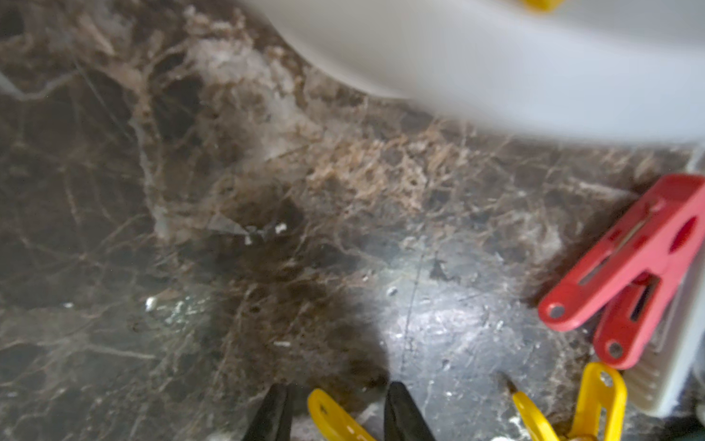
Compute the depth of the surface at x=473, y=111 in camera coordinates.
A: 0.229 meters B: 0.372 meters C: 0.142 meters D: 0.088 meters
D

Determine whether the surface at x=678, y=62 is positioned at a distance of less than 0.2 meters from the camera.
A: No B: Yes
B

So how far away from us is the surface at x=10, y=316 in this picture?
A: 0.125 meters B: 0.078 meters C: 0.324 meters D: 0.201 meters
B

camera to the surface at x=343, y=129 distance pls
A: 0.083 meters B: 0.040 meters C: 0.010 meters D: 0.020 meters
A

what depth is the surface at x=130, y=314 at
A: 0.083 meters B: 0.170 meters
A

Measure the surface at x=144, y=404 to the surface at x=343, y=129, straight line.
A: 0.092 meters B: 0.149 meters C: 0.241 meters D: 0.057 meters
A

Distance of the surface at x=172, y=9 from the lens?
A: 0.027 meters B: 0.044 meters C: 0.070 meters
C

So how far away from us is the surface at x=144, y=404 in this picture?
A: 0.043 meters B: 0.089 meters
B

